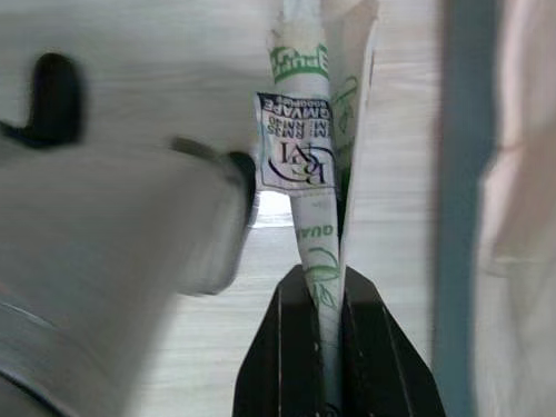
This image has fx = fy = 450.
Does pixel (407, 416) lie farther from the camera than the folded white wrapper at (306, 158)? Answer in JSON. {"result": false}
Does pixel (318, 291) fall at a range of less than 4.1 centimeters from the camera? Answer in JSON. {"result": false}
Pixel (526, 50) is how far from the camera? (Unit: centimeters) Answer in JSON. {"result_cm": 33.0}
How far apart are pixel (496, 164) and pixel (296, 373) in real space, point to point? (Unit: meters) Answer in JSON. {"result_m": 0.344}
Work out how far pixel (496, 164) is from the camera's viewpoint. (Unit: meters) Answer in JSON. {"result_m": 0.359}
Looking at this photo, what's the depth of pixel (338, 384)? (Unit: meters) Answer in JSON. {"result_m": 0.075}
